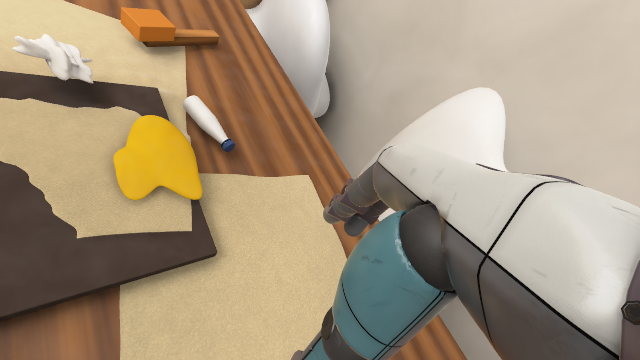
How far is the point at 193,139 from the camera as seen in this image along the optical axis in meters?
0.519

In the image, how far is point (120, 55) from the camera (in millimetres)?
548

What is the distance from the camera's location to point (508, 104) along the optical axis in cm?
101.5

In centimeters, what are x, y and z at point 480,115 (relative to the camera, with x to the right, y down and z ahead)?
(54.5, -21.9, 92.5)

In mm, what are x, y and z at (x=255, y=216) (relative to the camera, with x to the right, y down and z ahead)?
(-115, 65, 488)

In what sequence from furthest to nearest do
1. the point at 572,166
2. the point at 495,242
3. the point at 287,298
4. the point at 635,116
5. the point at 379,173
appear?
the point at 572,166 > the point at 635,116 > the point at 287,298 > the point at 379,173 > the point at 495,242

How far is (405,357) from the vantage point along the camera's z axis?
0.477 m

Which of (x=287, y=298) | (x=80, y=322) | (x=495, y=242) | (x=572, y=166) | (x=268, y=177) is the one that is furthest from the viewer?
(x=572, y=166)

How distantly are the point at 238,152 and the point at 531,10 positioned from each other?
110.6cm

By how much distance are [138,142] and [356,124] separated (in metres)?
1.254

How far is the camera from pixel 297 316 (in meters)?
0.420

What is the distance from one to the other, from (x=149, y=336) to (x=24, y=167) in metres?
0.255

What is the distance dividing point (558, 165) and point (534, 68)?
1.136ft

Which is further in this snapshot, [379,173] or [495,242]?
[379,173]

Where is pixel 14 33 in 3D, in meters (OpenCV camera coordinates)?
(-0.511, -0.245, 0.456)

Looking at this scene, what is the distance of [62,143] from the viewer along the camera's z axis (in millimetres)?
370

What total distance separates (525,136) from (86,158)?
1.237 metres

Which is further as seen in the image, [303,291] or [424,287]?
[303,291]

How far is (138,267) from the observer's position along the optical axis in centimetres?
33.2

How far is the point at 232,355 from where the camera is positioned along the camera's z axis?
346 millimetres

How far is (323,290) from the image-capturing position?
0.470 m

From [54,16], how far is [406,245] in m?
0.763

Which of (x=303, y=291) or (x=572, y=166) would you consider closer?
(x=303, y=291)
